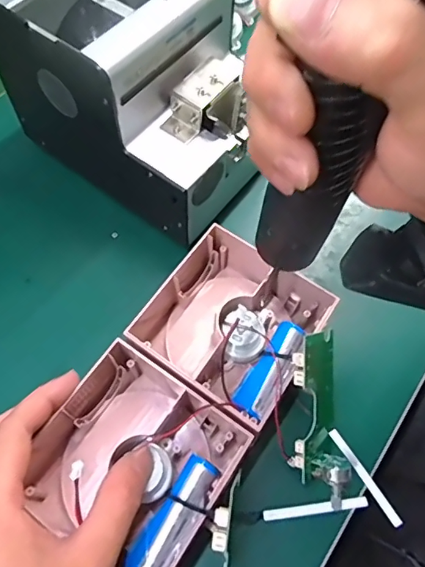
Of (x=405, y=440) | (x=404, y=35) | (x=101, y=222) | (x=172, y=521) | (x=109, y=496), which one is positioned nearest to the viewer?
(x=404, y=35)

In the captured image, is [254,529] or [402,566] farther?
[402,566]

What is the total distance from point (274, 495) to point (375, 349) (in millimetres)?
120

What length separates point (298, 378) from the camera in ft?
0.95

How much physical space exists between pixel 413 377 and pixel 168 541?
0.621 ft

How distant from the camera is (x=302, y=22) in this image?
11.3 cm

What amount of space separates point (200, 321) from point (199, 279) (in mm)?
31

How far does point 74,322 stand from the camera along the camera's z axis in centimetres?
37.3

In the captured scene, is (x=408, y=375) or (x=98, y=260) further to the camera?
(x=98, y=260)

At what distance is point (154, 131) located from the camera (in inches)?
12.64

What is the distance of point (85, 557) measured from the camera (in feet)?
0.73

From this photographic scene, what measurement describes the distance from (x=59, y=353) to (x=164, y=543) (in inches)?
6.01

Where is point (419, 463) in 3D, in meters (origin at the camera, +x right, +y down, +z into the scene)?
(0.190, 0.164, 0.456)

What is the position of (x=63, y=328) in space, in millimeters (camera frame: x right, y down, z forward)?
(-113, 33, 370)

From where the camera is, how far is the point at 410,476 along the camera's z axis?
45.4 cm

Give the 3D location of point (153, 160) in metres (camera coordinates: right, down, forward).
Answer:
(-0.040, -0.082, 0.316)

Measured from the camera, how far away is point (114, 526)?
23.9 centimetres

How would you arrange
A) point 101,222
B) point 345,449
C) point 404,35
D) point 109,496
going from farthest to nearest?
point 101,222, point 345,449, point 109,496, point 404,35

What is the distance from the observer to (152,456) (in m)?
0.28

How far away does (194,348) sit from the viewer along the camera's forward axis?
335 millimetres

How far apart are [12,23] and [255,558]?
34.9 cm

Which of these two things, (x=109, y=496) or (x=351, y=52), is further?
(x=109, y=496)

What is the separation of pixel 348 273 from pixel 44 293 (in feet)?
0.78
